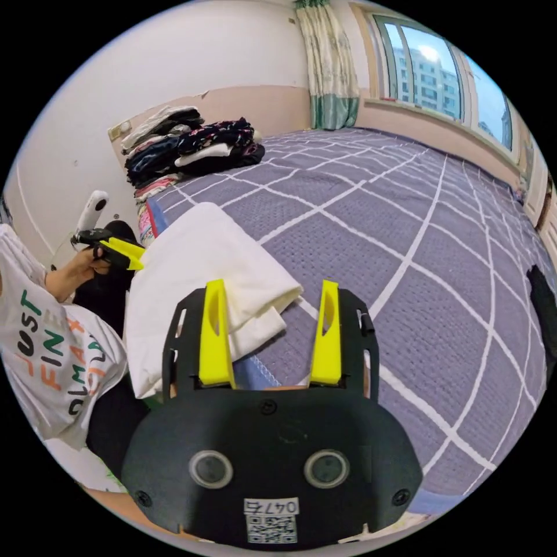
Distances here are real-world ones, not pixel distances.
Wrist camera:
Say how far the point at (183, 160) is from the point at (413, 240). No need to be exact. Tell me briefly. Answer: That's roughly 42in.
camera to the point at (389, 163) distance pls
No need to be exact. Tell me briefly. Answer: The depth is 24in.
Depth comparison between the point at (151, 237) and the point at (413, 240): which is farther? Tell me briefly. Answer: The point at (151, 237), I'd say.
